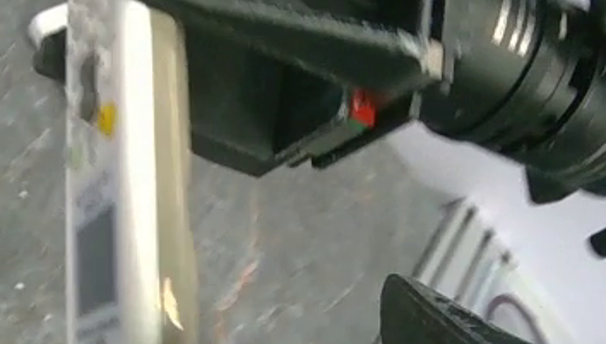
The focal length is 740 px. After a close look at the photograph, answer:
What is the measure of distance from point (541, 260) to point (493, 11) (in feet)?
1.934

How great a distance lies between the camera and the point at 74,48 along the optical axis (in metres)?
0.180

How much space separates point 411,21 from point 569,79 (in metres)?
0.081

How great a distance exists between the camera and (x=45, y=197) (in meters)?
0.435

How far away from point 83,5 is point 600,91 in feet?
0.530

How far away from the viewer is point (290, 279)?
558mm

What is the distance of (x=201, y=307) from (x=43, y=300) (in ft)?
0.377

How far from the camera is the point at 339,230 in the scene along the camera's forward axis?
2.038 feet

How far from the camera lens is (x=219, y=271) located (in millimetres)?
511

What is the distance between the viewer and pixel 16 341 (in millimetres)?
386

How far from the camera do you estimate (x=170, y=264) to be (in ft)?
0.505

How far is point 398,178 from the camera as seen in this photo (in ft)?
2.324

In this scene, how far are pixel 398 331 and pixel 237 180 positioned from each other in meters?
0.424

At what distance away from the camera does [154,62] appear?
0.165m

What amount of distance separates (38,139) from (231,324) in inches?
7.06

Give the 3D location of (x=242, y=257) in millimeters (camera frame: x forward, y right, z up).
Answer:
(532, -45, -62)

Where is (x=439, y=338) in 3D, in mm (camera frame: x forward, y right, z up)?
(121, 21, -26)

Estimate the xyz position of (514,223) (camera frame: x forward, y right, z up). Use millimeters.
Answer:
(769, 202, -51)
